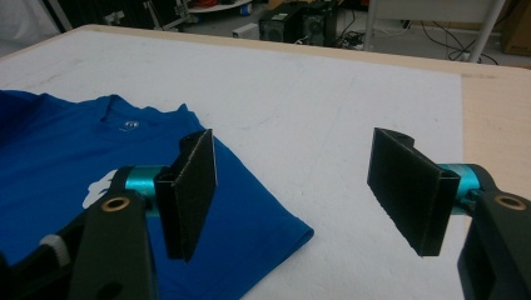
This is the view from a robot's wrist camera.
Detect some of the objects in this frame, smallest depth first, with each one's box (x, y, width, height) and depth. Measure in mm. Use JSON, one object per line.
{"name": "blue t-shirt", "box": [0, 91, 313, 208], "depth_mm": 308}
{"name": "black electronic device", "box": [259, 2, 44, 42], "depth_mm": 1528}
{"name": "black electronic device", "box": [301, 1, 36, 45], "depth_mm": 1591}

